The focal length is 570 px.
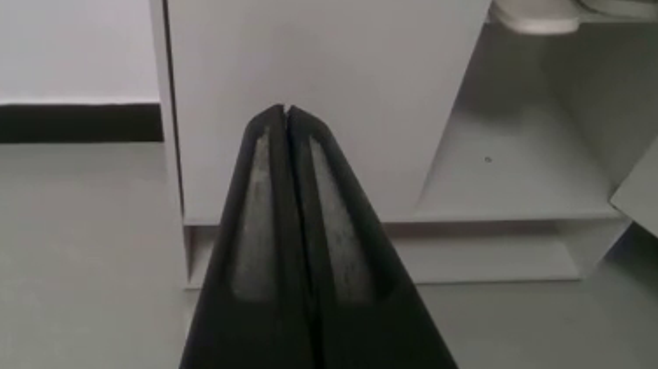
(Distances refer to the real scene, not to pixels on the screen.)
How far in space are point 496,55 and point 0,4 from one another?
671 millimetres

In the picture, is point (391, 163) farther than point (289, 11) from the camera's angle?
Yes

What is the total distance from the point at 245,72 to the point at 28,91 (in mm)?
464

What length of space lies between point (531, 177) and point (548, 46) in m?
0.216

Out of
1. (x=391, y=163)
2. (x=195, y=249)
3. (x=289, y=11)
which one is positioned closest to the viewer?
(x=289, y=11)

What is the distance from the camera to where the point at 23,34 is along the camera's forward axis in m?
0.686

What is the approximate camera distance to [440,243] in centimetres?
79.3

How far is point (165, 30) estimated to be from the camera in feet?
1.320

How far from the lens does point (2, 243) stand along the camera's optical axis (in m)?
0.703

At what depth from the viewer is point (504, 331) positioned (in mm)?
753

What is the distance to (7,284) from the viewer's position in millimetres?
671

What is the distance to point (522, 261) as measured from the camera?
0.801 metres

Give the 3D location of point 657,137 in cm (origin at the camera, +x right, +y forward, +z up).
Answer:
(31.9, 61.8, 4.8)

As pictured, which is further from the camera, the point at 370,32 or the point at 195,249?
the point at 195,249

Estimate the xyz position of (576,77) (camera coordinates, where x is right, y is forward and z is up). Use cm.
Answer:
(31.0, 77.8, 13.7)

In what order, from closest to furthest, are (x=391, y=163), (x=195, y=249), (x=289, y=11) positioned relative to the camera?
(x=289, y=11) < (x=391, y=163) < (x=195, y=249)

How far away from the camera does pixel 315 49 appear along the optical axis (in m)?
0.451

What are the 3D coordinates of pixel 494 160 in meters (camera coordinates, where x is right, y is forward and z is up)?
(0.194, 0.728, 0.031)

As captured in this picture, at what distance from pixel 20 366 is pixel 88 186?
0.857 feet

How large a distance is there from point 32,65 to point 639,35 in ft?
2.406

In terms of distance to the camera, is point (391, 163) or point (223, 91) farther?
point (391, 163)

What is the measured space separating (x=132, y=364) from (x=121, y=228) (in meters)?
0.189

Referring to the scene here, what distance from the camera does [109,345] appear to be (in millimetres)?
647
